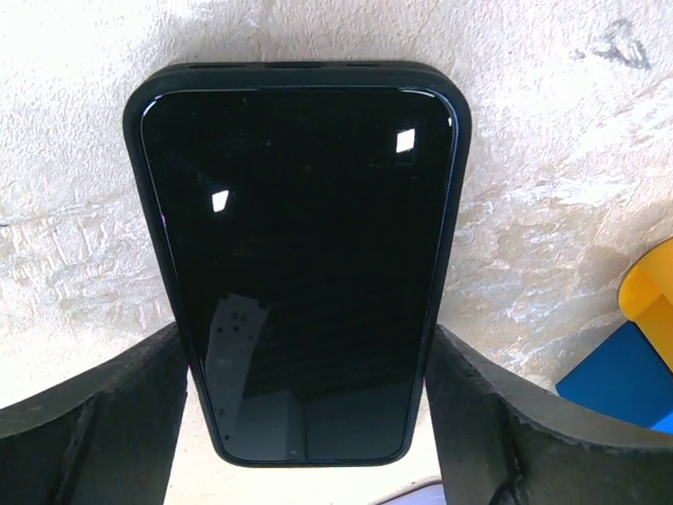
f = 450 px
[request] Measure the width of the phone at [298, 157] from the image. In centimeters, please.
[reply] 7.2 centimetres
